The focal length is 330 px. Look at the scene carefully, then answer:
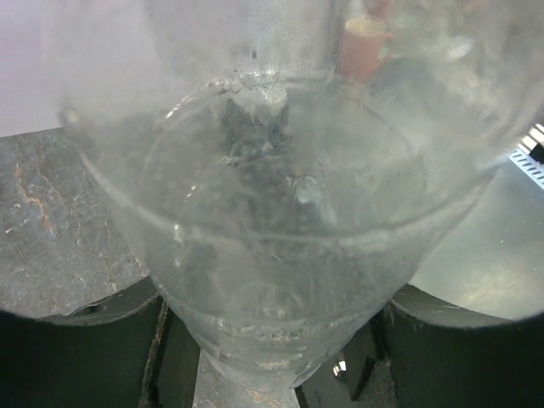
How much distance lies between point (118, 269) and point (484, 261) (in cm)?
48.6

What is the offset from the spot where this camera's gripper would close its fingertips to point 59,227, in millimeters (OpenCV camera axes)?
(-310, 13, 324)

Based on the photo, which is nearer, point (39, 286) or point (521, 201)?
point (39, 286)

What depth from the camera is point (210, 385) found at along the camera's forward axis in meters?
0.348

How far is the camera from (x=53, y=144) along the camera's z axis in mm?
586

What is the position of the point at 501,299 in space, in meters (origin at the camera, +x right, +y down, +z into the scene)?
(0.279, 0.117, 0.409)

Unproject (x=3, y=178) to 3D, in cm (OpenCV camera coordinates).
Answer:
(-44.0, -4.2, 53.2)

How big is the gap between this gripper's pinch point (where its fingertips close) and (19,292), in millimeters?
422

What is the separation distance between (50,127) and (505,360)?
75.8 cm

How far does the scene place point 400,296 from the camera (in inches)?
3.41

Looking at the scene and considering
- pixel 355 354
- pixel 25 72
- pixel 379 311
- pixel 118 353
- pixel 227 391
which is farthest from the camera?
pixel 25 72

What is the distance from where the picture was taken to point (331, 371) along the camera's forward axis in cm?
35.7

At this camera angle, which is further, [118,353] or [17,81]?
[17,81]

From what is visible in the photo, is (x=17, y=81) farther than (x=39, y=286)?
Yes

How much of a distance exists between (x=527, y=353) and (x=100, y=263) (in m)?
0.481

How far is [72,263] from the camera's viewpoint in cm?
43.8

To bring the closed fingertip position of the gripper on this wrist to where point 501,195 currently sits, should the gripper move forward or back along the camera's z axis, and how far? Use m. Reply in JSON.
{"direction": "forward", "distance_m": 0.371}

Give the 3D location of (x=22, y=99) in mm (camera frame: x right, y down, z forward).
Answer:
(-457, -189, 593)

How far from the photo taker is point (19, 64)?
555mm

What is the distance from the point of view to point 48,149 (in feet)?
1.897

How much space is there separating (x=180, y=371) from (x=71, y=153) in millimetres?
592

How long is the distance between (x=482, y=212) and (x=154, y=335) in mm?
540

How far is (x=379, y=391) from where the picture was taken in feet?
0.277

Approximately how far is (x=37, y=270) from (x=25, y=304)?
0.046 meters

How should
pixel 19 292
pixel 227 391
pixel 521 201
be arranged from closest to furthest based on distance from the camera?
pixel 227 391, pixel 19 292, pixel 521 201

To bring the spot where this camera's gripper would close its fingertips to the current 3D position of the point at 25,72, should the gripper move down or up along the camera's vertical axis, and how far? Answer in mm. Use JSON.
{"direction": "up", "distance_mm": 246}

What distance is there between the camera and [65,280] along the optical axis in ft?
1.383
